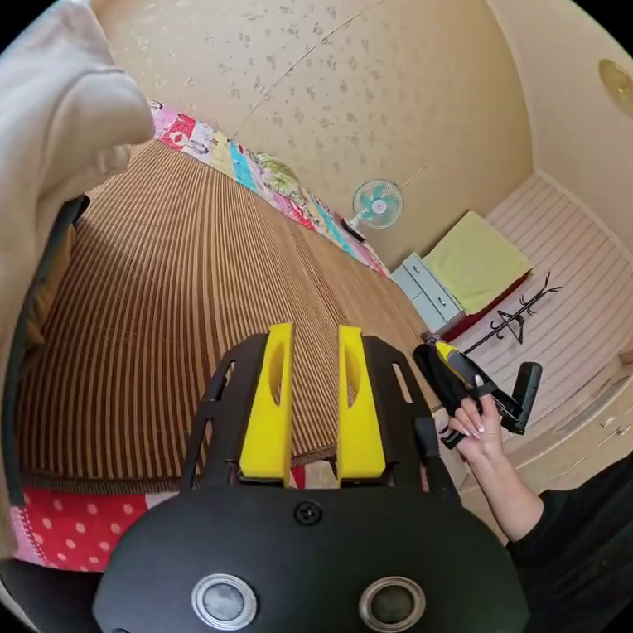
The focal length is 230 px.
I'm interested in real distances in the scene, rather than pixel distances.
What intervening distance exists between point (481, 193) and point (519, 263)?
3.161ft

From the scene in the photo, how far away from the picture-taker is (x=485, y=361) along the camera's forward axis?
2.25 metres

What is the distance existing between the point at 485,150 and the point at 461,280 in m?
1.50

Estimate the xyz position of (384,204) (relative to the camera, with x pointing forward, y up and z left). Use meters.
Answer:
(1.651, 0.870, -0.516)

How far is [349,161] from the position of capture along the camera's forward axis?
1.60 m

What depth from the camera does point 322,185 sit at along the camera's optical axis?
170.7 cm

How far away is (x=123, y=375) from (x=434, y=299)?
2.66m

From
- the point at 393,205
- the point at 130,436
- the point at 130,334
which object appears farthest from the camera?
the point at 393,205

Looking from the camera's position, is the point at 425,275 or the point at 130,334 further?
the point at 425,275

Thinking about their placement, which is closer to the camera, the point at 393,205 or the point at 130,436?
the point at 130,436

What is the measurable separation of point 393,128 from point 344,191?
68.2 centimetres

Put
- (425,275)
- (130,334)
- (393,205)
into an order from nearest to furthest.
(130,334)
(393,205)
(425,275)

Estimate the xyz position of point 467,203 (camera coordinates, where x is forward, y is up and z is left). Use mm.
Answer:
(2239, 1359, -1768)

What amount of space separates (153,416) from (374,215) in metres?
1.88

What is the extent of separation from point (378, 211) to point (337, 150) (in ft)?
1.86

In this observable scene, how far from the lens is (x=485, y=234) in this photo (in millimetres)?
2167

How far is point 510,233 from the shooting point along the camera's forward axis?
2200mm

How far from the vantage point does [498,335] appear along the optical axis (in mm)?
2145

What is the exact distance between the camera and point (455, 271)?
2.36 metres

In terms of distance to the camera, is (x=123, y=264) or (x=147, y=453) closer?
(x=147, y=453)

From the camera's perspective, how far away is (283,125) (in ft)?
4.13

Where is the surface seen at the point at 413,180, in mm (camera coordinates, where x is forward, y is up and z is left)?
(1882, 1292, -905)

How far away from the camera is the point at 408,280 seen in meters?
2.60
